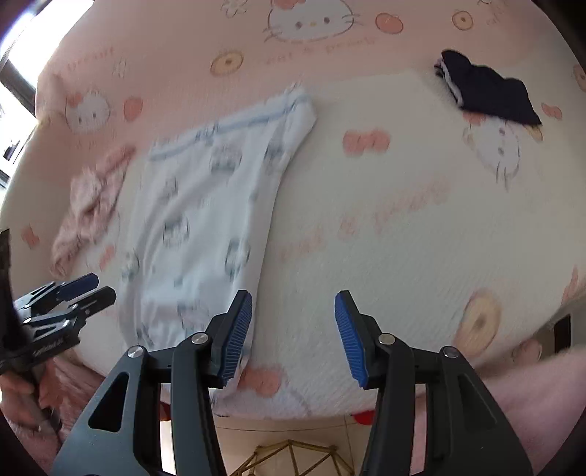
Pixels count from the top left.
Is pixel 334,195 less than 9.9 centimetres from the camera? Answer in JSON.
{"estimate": false}

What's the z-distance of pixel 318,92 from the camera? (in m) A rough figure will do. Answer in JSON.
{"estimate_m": 0.29}

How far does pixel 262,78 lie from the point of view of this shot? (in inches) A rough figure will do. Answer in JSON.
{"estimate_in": 12}

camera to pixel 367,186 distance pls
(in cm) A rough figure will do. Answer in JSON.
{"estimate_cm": 24}

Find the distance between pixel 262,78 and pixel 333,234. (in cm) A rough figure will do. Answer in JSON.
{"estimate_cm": 29}

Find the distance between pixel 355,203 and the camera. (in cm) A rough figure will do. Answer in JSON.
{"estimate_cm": 23}

